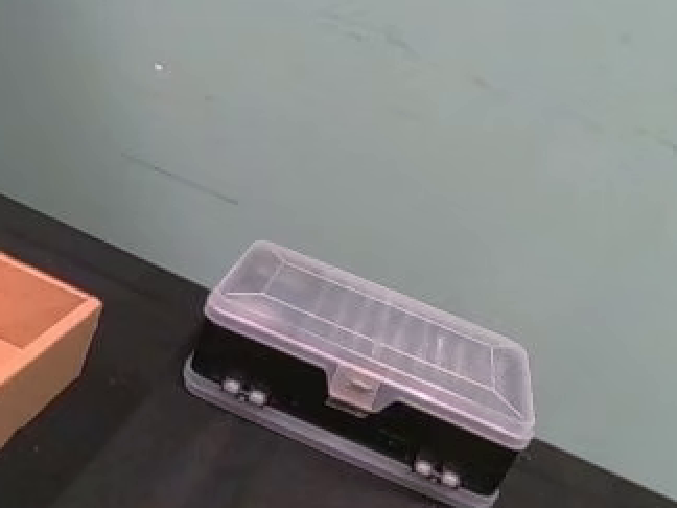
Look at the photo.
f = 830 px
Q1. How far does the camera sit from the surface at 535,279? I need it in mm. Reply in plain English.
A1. About 710 mm.

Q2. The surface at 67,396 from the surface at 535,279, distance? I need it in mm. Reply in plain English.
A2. Around 463 mm.

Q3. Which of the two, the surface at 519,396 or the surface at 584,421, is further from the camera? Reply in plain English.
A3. The more distant is the surface at 584,421.

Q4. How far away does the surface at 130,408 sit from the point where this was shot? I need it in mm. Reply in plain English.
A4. I'd estimate 349 mm.

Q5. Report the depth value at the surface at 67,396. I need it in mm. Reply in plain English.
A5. I'd say 342 mm.

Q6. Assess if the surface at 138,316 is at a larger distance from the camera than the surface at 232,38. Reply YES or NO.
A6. NO

